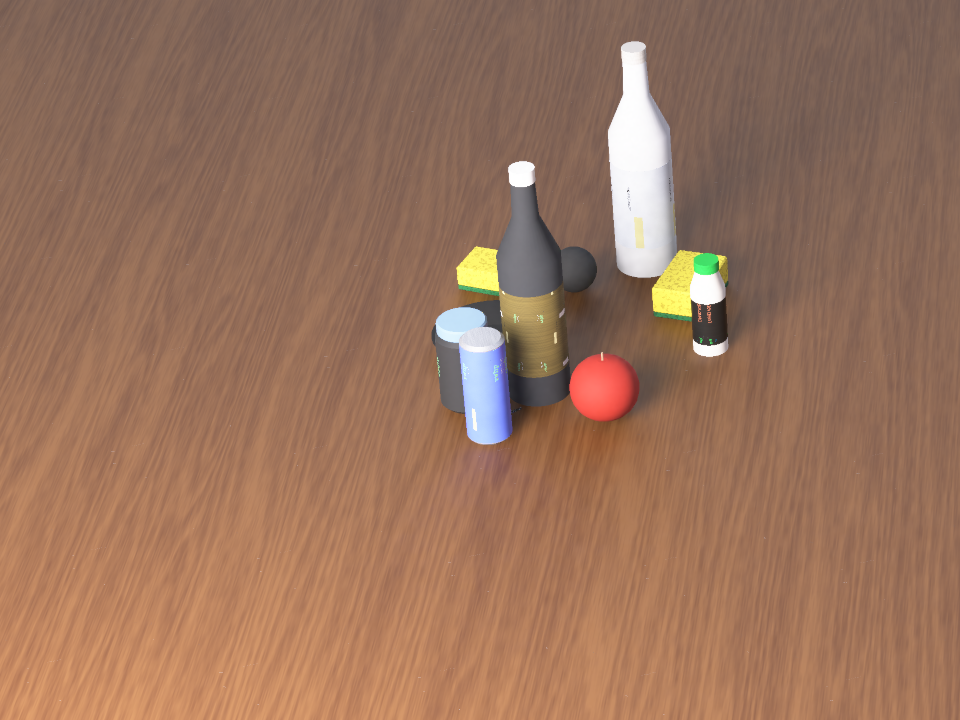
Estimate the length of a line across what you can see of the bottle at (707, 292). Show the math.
Physical size: about 12.8 cm
Opposite edges: (705, 253), (711, 355)
Apparent size = sqrt((711 - 705)^2 + (355 - 253)^2) = 102 px
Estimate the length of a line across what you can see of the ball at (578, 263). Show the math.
Physical size: about 5.4 cm
Opposite edges: (577, 247), (581, 290)
Apparent size = sqrt((581 - 577)^2 + (290 - 247)^2) = 43 px
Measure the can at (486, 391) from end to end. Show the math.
Physical size: about 14.1 cm
Opposite edges: (480, 327), (491, 444)
Apparent size = sqrt((491 - 480)^2 + (444 - 327)^2) = 118 px
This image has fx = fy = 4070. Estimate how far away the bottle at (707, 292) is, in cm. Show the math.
Distance from the camera = focal length * physical size / apparent size = 4070 * 12.8 / 102 = 510.7 cm
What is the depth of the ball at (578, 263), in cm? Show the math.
Distance from the camera = focal length * physical size / apparent size = 4070 * 5.4 / 43 = 511.1 cm
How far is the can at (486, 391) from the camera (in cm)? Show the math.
Distance from the camera = focal length * physical size / apparent size = 4070 * 14.1 / 118 = 486.3 cm
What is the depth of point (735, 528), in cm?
455.3
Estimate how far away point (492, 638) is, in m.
4.408
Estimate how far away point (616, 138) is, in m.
4.956
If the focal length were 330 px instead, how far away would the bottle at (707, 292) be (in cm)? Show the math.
Distance from the camera = focal length * physical size / apparent size = 330 * 12.8 / 102 = 41.4 cm
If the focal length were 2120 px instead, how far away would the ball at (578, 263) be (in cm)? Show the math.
Distance from the camera = focal length * physical size / apparent size = 2120 * 5.4 / 43 = 266.2 cm
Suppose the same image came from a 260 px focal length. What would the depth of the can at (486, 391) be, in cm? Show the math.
Distance from the camera = focal length * physical size / apparent size = 260 * 14.1 / 118 = 31.1 cm
